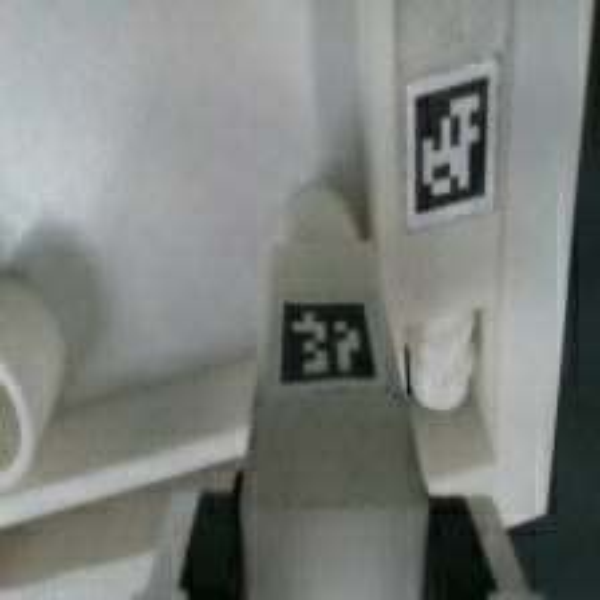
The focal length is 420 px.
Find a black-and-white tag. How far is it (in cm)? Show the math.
Pixel: (451, 116)
Edges: (405, 144), (494, 144)
Apparent size = 494 - 405 = 89 px
Real size ≈ 2.5 cm
Distance from the camera = focal length · real size / apparent size = 420 · 2.5 / 89 = 11.8 cm
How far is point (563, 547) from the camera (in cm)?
20.5
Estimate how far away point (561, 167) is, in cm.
12.1
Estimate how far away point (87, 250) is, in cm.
15.2
